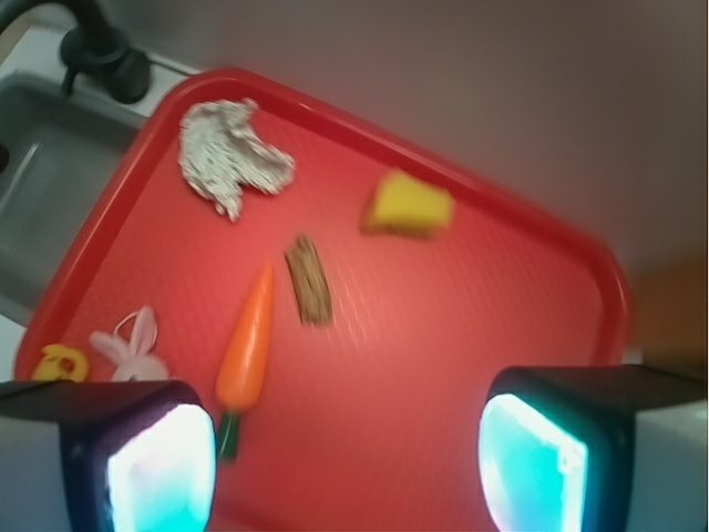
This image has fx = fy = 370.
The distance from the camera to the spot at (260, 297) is 251 millimetres.
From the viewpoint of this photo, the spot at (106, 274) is 254 millimetres away.
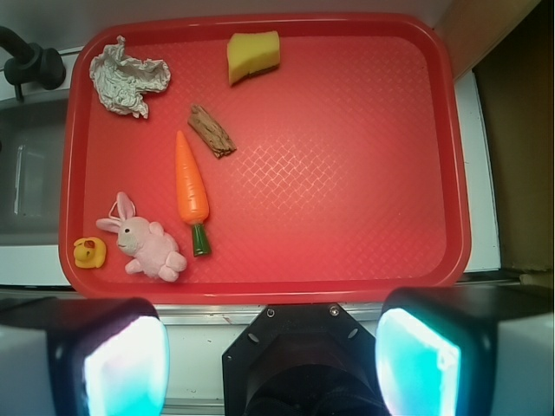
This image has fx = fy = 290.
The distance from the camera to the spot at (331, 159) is 298 millimetres.
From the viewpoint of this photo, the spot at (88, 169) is 306 millimetres away.
